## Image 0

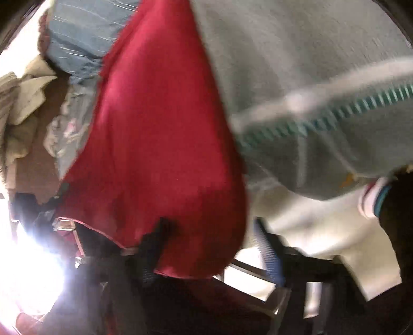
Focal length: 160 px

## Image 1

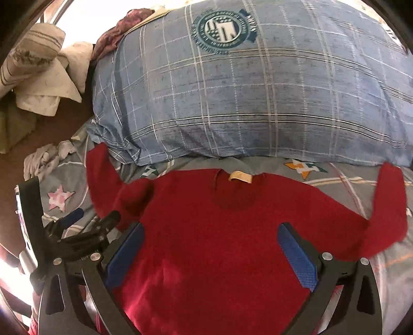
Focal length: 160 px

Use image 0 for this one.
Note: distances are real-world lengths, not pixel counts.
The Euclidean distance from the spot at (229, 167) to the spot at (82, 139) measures 52 centimeters.
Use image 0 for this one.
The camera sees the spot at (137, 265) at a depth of 7 centimeters.
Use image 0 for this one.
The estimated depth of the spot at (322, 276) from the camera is 5 centimeters.
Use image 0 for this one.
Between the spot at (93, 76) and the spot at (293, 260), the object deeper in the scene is the spot at (93, 76).
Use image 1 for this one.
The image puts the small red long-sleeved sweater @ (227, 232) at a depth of 23 centimeters.
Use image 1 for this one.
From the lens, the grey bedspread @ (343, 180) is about 24 centimeters away.
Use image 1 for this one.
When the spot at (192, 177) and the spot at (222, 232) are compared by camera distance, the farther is the spot at (192, 177).
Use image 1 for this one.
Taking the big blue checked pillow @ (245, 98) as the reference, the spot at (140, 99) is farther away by 8 centimeters.
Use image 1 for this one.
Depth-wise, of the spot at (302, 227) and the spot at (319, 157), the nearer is the spot at (302, 227).
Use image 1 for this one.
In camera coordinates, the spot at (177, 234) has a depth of 24 centimeters.
